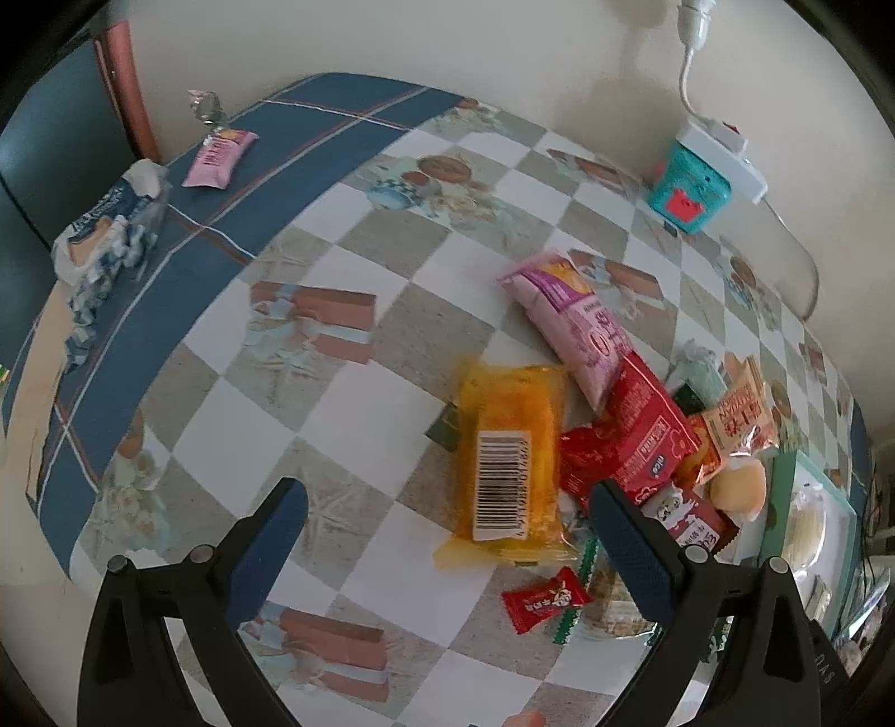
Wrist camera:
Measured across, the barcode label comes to 2.4 centimeters.
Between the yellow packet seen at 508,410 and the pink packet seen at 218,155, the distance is 34.8 centimeters.
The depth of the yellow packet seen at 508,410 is 15.8 centimeters.
